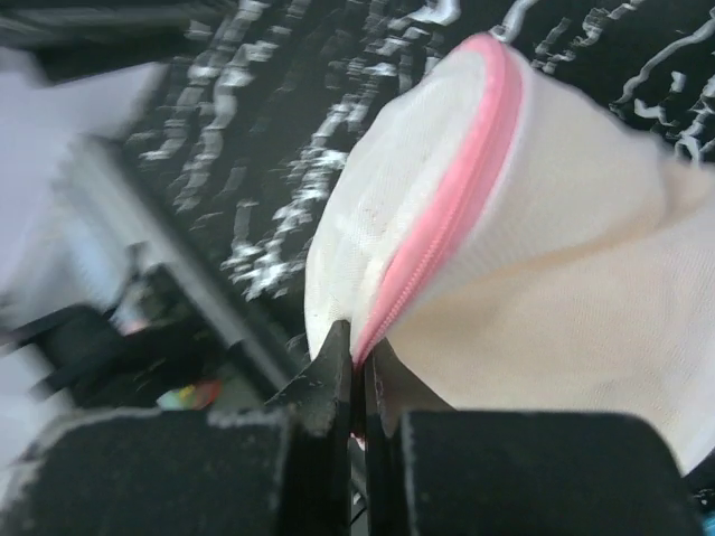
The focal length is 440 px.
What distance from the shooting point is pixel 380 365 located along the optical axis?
0.100 metres

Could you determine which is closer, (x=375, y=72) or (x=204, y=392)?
(x=375, y=72)

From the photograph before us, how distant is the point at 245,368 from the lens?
0.408 metres

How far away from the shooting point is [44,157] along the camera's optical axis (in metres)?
0.523

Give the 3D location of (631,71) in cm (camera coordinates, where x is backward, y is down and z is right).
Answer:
(-26.0, -11.9, 16.5)

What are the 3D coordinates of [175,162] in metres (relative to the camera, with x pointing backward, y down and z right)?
(-0.446, -0.107, -0.185)

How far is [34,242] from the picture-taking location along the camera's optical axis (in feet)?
1.858

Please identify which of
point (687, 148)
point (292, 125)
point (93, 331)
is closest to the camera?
point (687, 148)

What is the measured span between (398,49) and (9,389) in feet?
1.163

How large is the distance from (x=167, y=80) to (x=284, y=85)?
5.97 inches

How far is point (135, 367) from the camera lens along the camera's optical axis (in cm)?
33.4

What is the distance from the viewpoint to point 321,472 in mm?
49

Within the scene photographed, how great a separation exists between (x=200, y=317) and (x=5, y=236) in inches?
13.52

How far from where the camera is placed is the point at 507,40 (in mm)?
293

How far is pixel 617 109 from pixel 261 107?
0.279m

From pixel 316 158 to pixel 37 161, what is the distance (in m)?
0.381

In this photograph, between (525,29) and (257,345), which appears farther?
(257,345)

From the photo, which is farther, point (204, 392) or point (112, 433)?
point (204, 392)

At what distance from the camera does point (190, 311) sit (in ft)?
1.424

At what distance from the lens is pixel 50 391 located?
0.287 metres

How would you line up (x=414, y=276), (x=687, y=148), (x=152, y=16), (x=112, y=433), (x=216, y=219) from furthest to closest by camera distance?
1. (x=216, y=219)
2. (x=687, y=148)
3. (x=152, y=16)
4. (x=414, y=276)
5. (x=112, y=433)

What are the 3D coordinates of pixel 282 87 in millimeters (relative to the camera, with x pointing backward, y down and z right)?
(-380, -156, -65)

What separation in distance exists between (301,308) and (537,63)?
255 millimetres
